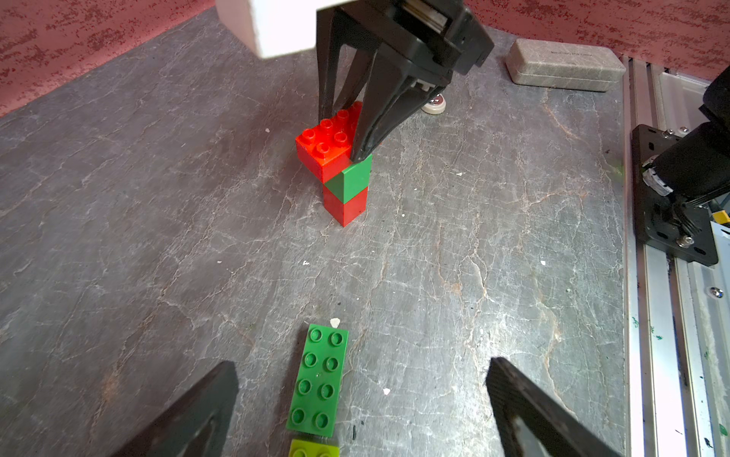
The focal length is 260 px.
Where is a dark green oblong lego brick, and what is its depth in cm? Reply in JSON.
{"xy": [351, 181], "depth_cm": 21.8}
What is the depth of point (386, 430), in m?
0.187
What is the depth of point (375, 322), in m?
0.223
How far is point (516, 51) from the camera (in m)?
0.406
